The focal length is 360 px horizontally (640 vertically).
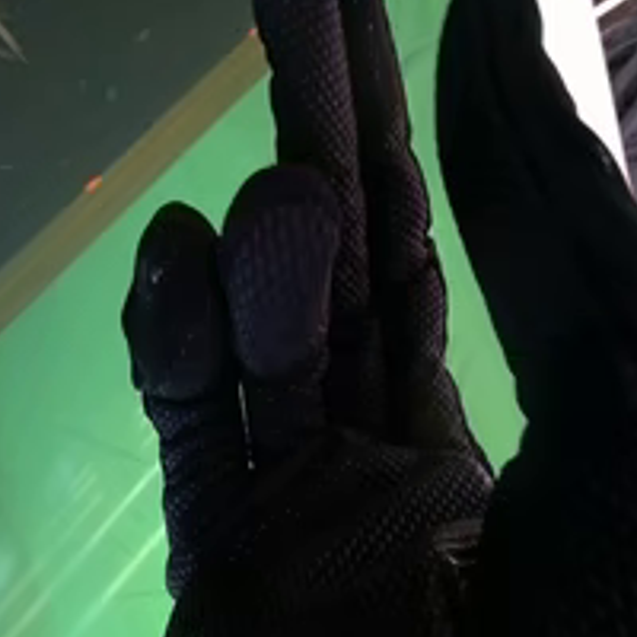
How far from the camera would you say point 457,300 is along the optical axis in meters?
1.00

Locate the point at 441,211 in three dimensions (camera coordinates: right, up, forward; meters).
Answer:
(0.325, 0.160, 0.961)

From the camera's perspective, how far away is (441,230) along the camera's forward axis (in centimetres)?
96.9

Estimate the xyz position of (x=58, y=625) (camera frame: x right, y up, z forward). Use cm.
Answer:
(-55.2, -36.7, 75.0)

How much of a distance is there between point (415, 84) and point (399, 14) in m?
0.10

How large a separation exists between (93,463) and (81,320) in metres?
0.18

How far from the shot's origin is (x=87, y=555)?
0.77 m

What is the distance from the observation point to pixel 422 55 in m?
0.91

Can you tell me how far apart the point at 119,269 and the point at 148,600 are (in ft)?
1.41

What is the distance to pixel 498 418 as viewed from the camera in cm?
109.1

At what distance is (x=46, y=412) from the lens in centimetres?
72.8

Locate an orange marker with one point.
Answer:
[93,183]

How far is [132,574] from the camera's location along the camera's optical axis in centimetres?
80.1

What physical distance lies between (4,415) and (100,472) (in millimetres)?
187

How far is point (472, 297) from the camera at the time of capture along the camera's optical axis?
3.342 feet
